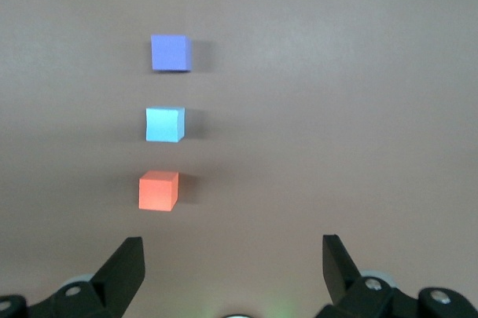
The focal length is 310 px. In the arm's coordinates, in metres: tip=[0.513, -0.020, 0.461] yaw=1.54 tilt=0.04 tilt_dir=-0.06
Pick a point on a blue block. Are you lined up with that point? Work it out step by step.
Blue block: at (165, 121)
Where the gripper would land: (246, 125)
Gap right in the picture ≈ -0.146 m
Gap up in the picture ≈ 0.019 m
Picture right, in the arm's axes = (cos(yaw), sin(yaw)) = (cos(1.54), sin(1.54)) = (0.031, 1.000)
Picture up, in the arm's axes = (-sin(yaw), cos(yaw)) = (-1.000, 0.031)
Move = gap right × picture right + gap up × picture up = -0.146 × (0.031, 1.000) + 0.019 × (-1.000, 0.031) = (-0.024, -0.145) m
New position = tip + move = (0.513, -0.020) + (-0.024, -0.145) = (0.489, -0.165) m
Distance to move = √((-0.024)² + (-0.145)²) = 0.147 m
Lined up (within 0.02 m)? 0.147 ≥ 0.02, so no
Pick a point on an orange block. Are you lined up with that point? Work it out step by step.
Orange block: at (158, 184)
Where the gripper would land: (246, 125)
Gap right in the picture ≈ -0.167 m
Gap up in the picture ≈ -0.102 m
Picture right, in the arm's axes = (cos(yaw), sin(yaw)) = (cos(1.54), sin(1.54)) = (0.031, 1.000)
Picture up, in the arm's axes = (-sin(yaw), cos(yaw)) = (-1.000, 0.031)
Move = gap right × picture right + gap up × picture up = -0.167 × (0.031, 1.000) + (-0.102) × (-1.000, 0.031) = (0.097, -0.170) m
New position = tip + move = (0.513, -0.020) + (0.097, -0.170) = (0.610, -0.190) m
Distance to move = √(0.097² + (-0.170)²) = 0.196 m
Lined up (within 0.02 m)? 0.196 ≥ 0.02, so no
